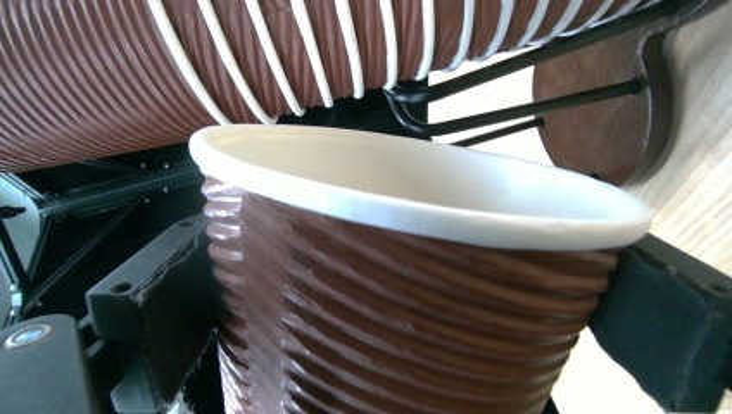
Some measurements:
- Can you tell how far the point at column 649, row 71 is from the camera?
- 0.176m
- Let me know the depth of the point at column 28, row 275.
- 1.881m
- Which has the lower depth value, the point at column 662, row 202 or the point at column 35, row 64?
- the point at column 35, row 64
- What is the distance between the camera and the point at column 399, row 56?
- 0.138m
